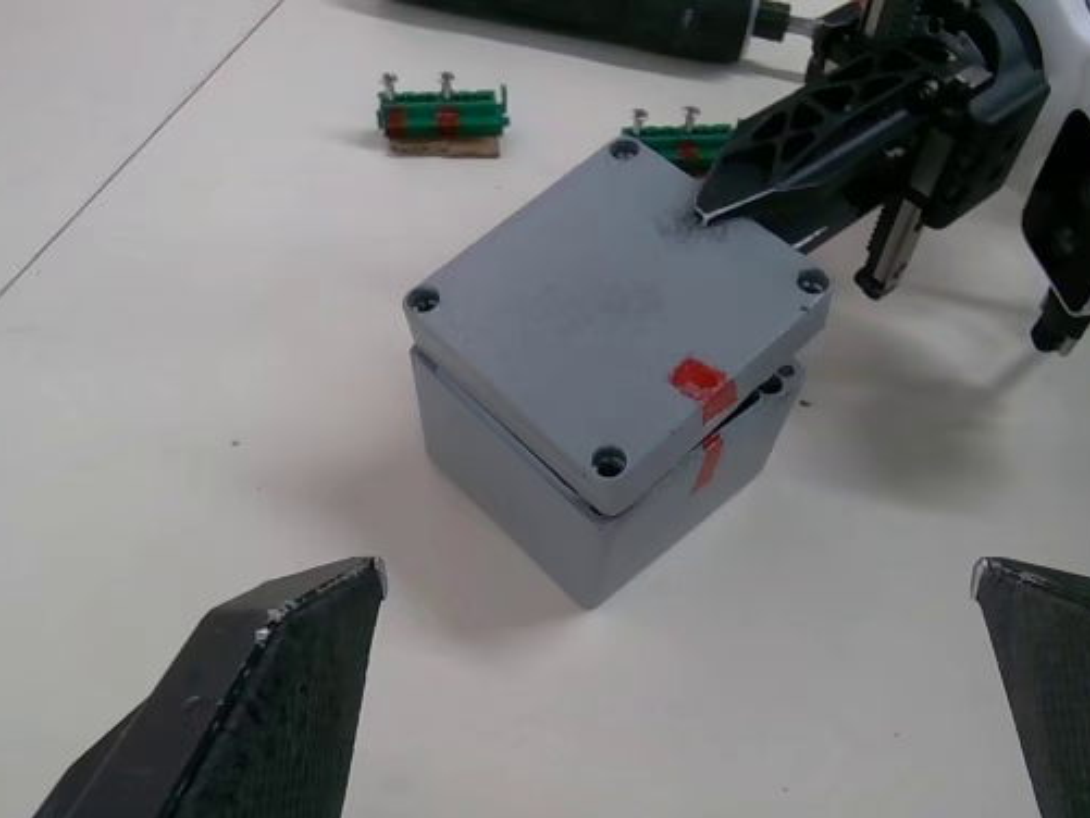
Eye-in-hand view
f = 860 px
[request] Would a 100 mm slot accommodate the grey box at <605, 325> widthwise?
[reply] yes
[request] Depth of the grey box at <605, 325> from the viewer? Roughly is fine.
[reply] 190 mm
